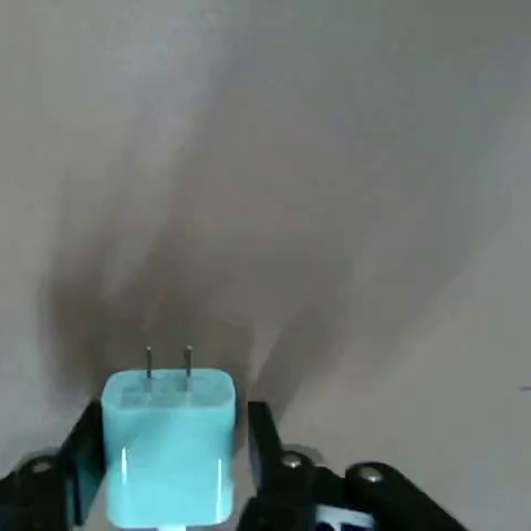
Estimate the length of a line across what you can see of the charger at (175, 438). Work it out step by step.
Real size ≈ 3.9 cm
Opposite edges: (104, 438), (232, 438)
Size in pixels = 232 - 104 = 128 px
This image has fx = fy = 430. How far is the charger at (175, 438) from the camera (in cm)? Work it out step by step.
Distance = focal length · real size / size in pixels = 430 · 3.9 / 128 = 13.1 cm
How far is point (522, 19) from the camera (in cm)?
13.6
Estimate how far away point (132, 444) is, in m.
0.13
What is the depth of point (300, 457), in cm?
10.7
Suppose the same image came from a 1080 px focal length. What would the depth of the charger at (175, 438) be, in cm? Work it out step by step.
Distance = focal length · real size / size in pixels = 1080 · 3.9 / 128 = 32.9 cm
